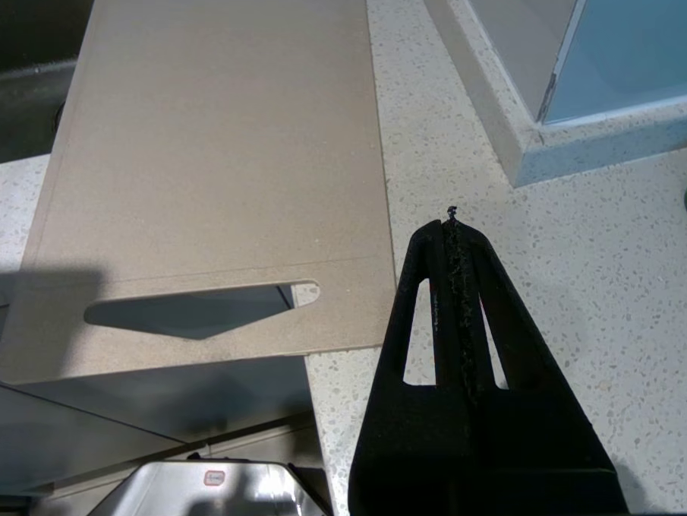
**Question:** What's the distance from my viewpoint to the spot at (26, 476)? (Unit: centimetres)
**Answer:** It's 93.3 centimetres away.

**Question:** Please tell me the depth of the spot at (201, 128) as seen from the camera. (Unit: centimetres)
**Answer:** Around 40.8 centimetres.

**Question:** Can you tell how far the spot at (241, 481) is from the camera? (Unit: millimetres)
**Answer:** Approximately 825 millimetres.

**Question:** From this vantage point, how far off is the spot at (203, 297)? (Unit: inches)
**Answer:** It's about 13.0 inches away.

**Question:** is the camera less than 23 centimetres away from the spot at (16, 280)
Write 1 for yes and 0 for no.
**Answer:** 0

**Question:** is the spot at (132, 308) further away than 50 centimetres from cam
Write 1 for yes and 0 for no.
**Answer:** 0

